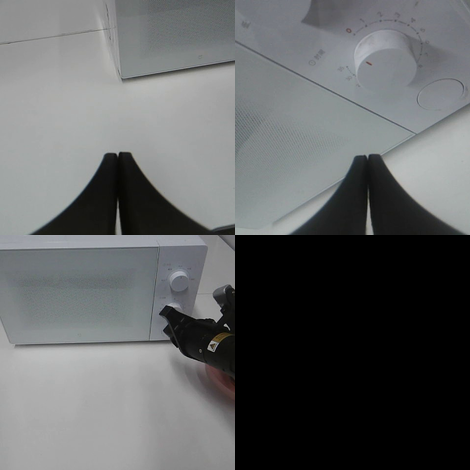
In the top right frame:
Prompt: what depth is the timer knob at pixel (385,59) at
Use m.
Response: 0.134 m

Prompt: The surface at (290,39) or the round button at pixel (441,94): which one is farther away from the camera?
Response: the round button at pixel (441,94)

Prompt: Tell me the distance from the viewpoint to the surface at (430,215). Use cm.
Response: 6.9 cm

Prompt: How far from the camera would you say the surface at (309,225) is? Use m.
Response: 0.067 m

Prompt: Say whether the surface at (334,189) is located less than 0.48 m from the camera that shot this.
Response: yep

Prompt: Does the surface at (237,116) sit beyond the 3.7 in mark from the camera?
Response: yep

